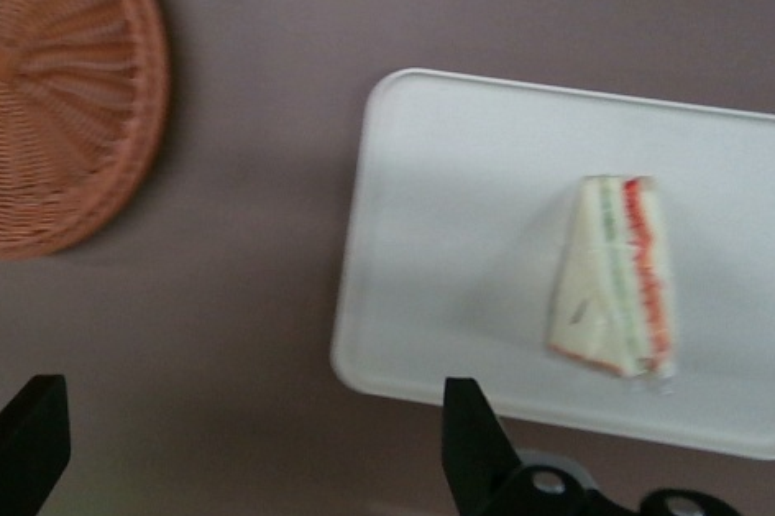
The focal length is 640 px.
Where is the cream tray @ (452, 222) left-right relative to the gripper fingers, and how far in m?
0.125 m right, more or less.
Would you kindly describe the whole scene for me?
A wrapped, wedge-shaped sandwich with green and red layers lies on a white rectangular tray with rounded corners. Part of a round, reddish-brown woven basket is visible at the upper left, on a plain greyish-brown surface. Black gripper fingers reach in from the bottom of the view.
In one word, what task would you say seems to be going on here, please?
Grasping
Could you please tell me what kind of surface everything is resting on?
A plain, greyish-brown flat surface
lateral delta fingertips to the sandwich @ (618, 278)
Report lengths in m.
Around 0.222 m right.
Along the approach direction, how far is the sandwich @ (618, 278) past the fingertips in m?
I'd say 0.255 m.
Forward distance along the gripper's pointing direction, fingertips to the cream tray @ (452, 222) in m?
0.324 m more.
